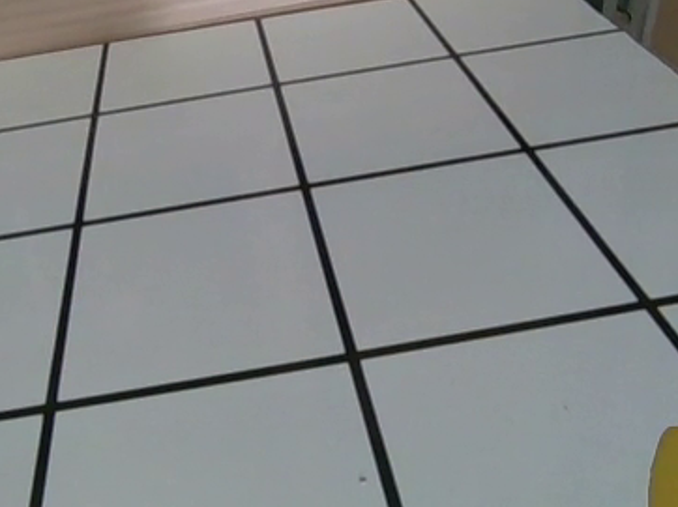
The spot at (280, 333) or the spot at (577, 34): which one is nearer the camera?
the spot at (280, 333)

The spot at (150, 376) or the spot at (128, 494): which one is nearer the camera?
the spot at (128, 494)

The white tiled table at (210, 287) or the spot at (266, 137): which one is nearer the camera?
the white tiled table at (210, 287)

